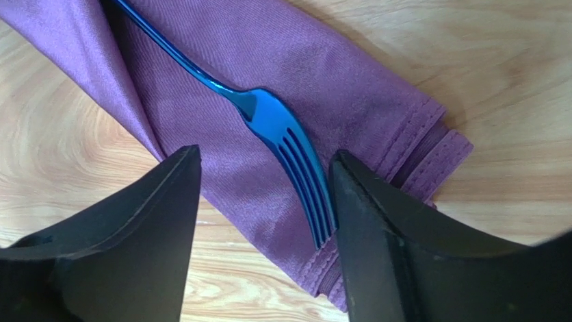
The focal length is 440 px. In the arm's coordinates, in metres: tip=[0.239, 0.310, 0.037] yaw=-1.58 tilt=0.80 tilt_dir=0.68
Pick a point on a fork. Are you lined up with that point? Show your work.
Fork: pixel (267, 116)
Where the gripper would land if it went straight down: (284, 147)
Error right in the picture ≈ -0.007 m
Error up in the picture ≈ 0.010 m
Picture right, in the arm's axes = (cos(yaw), sin(yaw)) = (cos(-1.58), sin(-1.58)) = (-0.009, -1.000)
Picture up, in the arm's axes = (-sin(yaw), cos(yaw)) = (1.000, -0.009)
Move = error right × picture right + error up × picture up = -0.007 × (-0.009, -1.000) + 0.010 × (1.000, -0.009) = (0.010, 0.007) m
New position = tip + move = (0.239, 0.310) + (0.010, 0.007) = (0.249, 0.317) m
Length of the move = √(0.010² + 0.007²) = 0.012 m
Lined up (within 0.02 m)? 0.012 < 0.02, so yes
